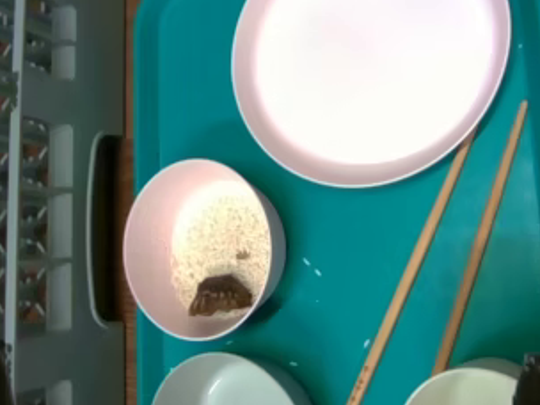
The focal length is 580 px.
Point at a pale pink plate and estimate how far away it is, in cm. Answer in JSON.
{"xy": [373, 23], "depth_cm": 38.4}
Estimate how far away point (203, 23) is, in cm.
45.9
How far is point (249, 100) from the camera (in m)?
0.412
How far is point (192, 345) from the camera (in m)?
0.429
